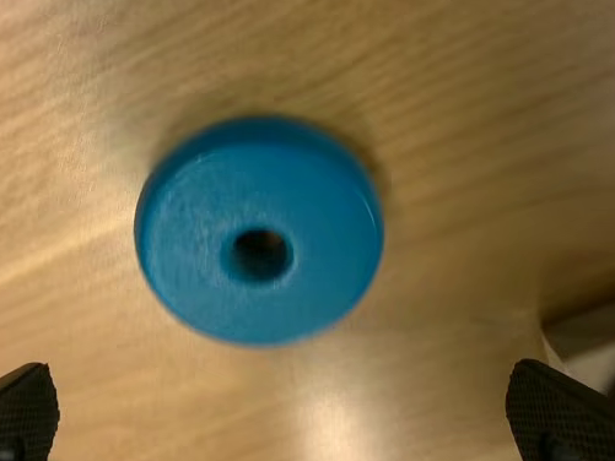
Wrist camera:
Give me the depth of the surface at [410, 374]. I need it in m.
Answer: 0.177
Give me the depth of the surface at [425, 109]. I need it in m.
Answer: 0.130
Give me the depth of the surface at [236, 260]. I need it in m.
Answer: 0.129
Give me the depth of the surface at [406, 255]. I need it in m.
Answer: 0.152
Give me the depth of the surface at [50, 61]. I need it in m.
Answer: 0.115
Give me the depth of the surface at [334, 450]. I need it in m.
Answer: 0.194
